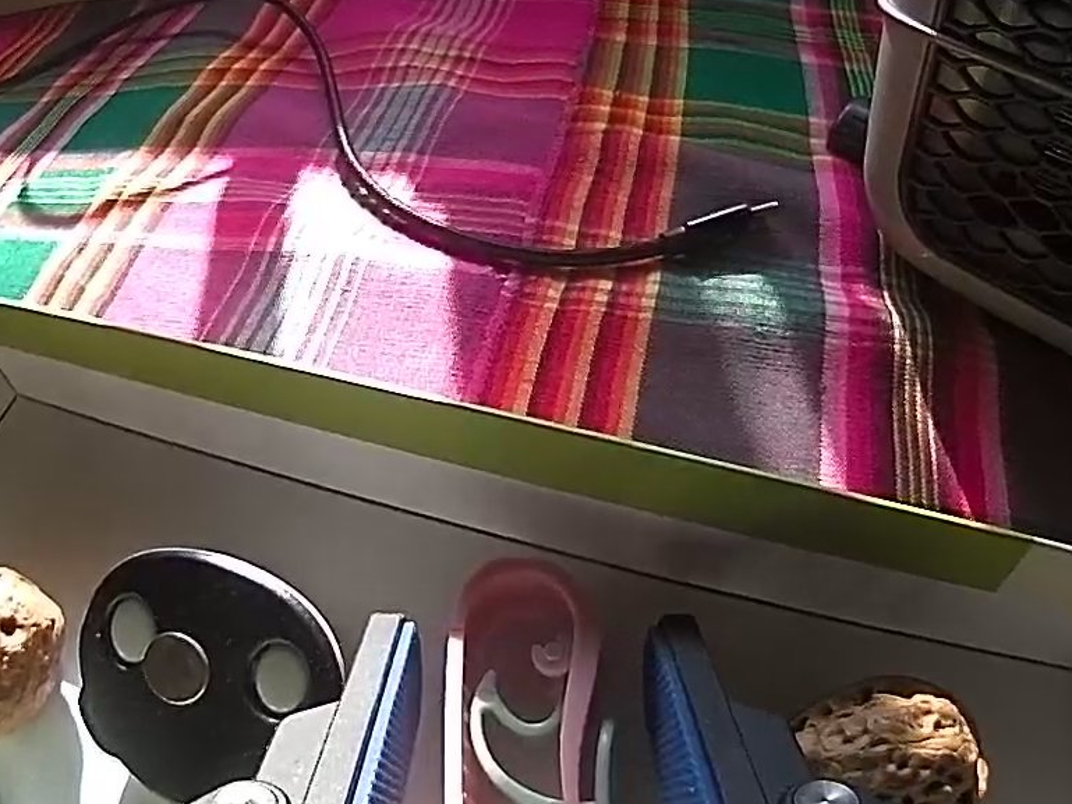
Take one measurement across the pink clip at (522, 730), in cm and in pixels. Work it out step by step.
True span ≈ 2.3 cm
Edges: (445, 730), (614, 730)
Apparent span = 614 - 445 = 169 px
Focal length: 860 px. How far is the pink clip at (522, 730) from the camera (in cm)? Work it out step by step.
Distance = focal length * true span / apparent span = 860 * 2.3 / 169 = 11.7 cm
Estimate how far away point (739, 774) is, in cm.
8.3
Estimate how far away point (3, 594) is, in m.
0.122
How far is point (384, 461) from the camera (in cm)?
14.0
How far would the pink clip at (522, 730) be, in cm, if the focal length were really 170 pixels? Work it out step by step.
Distance = focal length * true span / apparent span = 170 * 2.3 / 169 = 2.3 cm
